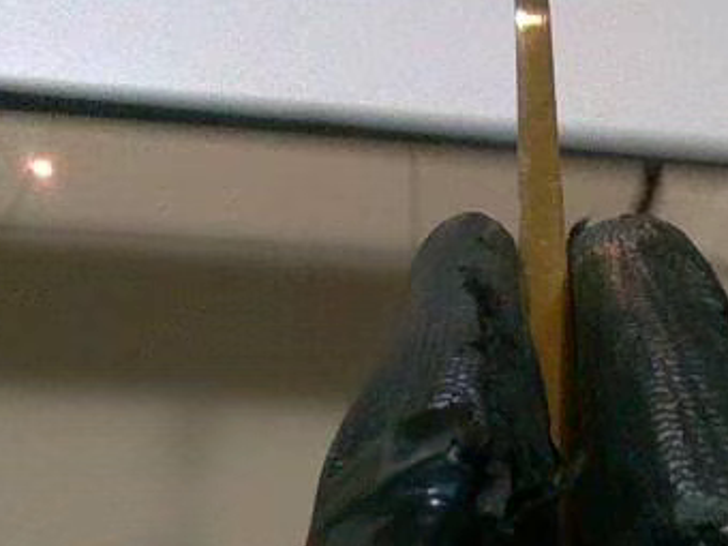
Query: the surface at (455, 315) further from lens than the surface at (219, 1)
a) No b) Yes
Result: a
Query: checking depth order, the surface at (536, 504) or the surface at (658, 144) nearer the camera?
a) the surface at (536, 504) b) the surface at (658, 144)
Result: a
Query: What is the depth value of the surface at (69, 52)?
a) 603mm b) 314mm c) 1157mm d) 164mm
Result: b
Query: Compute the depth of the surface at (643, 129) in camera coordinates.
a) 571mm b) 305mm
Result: b
